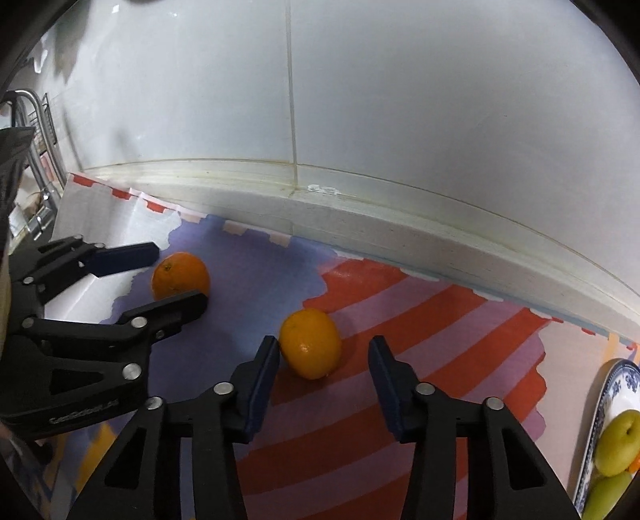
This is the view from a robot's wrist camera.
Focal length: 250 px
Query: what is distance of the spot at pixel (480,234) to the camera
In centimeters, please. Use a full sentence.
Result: The spot at pixel (480,234) is at a depth of 13.8 centimeters.
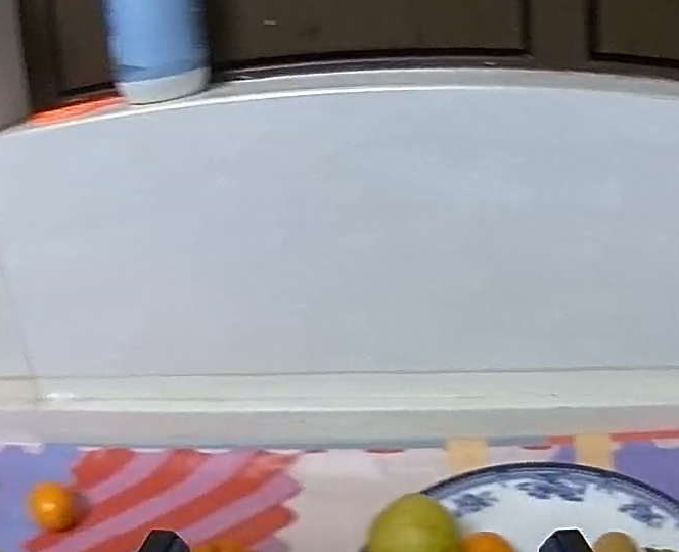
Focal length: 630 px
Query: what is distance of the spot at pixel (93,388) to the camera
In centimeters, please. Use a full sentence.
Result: The spot at pixel (93,388) is at a depth of 43.9 centimeters.
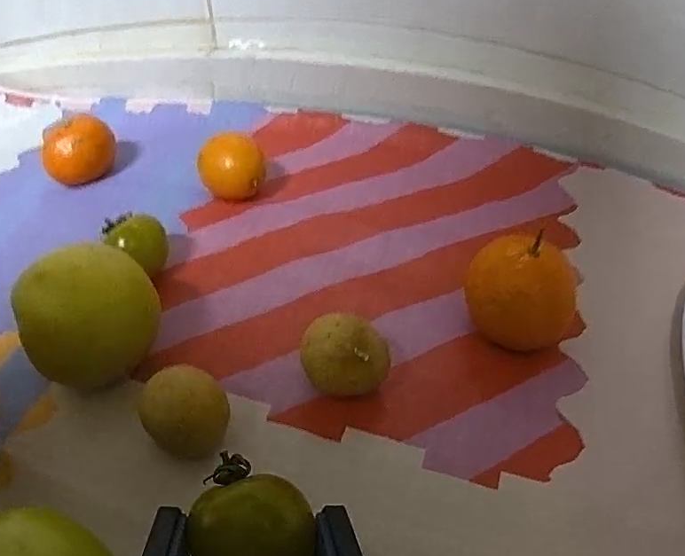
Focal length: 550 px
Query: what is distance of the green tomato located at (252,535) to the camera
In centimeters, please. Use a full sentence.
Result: The green tomato located at (252,535) is at a depth of 9.4 centimeters.
